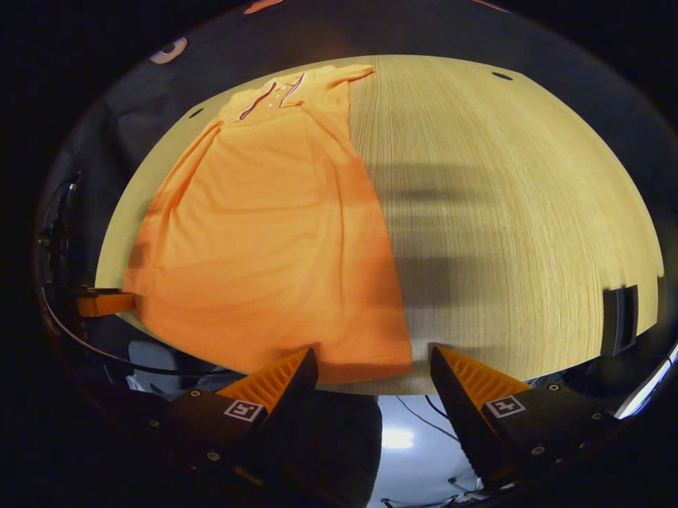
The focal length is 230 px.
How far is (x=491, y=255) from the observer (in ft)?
0.442

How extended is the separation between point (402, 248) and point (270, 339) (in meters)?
0.121

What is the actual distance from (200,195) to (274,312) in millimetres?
188

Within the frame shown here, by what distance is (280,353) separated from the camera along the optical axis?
0.148 m

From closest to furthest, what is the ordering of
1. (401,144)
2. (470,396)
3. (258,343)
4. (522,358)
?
(470,396) → (522,358) → (258,343) → (401,144)

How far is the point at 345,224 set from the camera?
168 millimetres

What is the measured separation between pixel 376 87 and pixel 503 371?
1.355ft

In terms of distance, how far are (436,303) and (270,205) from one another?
0.161 m

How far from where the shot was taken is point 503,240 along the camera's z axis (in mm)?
136

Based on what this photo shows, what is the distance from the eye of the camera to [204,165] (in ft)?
0.835

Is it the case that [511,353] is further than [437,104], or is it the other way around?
[437,104]

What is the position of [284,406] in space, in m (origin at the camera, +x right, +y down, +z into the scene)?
(-0.029, 0.080, 0.083)

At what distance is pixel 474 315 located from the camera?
0.406 feet

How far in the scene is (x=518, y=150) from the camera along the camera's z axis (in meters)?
0.162

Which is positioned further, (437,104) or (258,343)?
(437,104)

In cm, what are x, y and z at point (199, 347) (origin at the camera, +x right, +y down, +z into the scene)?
(-13.3, 9.5, 16.5)

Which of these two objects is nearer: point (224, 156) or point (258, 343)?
point (258, 343)

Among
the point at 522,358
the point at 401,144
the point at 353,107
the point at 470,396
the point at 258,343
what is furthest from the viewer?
the point at 353,107

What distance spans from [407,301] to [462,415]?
3.49 inches

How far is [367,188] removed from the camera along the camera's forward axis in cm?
17.6

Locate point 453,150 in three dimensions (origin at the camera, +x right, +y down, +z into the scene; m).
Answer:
(0.105, -0.114, 0.176)

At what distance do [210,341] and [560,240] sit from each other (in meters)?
0.318

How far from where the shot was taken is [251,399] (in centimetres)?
8.2
